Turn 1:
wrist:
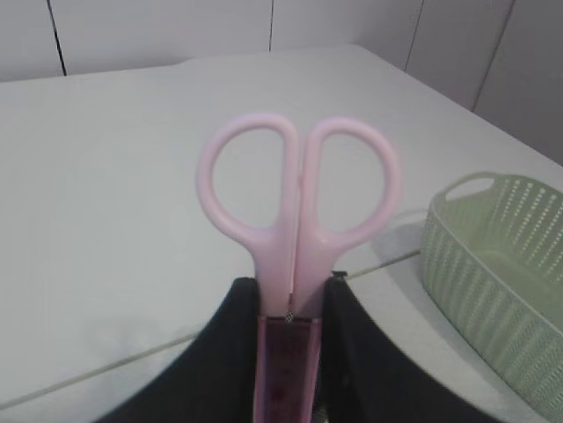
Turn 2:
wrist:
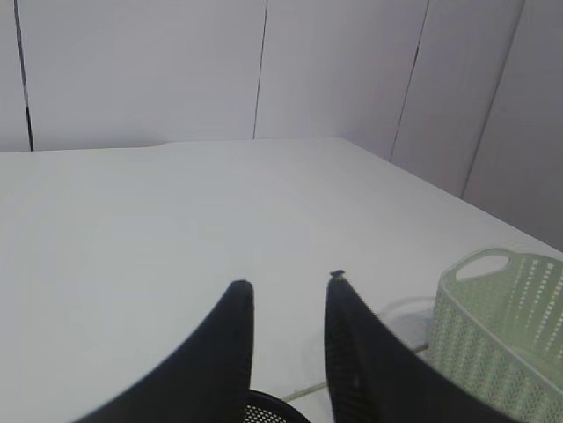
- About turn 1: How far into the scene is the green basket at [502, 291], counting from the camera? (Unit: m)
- Approx. 0.328 meters.
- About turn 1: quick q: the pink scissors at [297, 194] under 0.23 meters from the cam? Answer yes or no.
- Yes.
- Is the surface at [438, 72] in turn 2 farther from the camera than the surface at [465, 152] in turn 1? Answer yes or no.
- Yes.
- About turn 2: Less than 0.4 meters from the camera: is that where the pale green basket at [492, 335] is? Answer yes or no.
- Yes.
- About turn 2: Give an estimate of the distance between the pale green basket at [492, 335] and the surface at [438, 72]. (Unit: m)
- Approx. 0.904 meters.
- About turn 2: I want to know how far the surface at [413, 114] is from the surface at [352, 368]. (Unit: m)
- Approx. 1.070 meters.
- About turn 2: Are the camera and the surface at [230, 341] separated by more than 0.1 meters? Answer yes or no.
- No.
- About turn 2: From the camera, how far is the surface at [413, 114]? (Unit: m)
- Approx. 1.079 meters.
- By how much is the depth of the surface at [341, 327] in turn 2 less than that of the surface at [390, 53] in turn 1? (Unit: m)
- 0.989 meters.
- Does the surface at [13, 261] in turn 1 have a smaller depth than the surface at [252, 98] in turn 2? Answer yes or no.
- Yes.
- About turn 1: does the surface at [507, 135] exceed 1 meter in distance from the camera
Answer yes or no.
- No.
